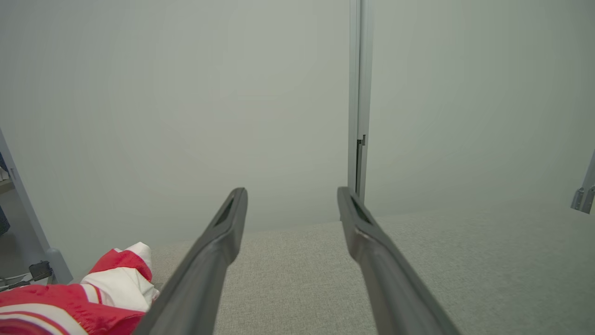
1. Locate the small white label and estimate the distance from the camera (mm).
I can't spot any small white label.
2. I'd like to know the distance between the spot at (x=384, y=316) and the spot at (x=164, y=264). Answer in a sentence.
I'd say 433 millimeters.
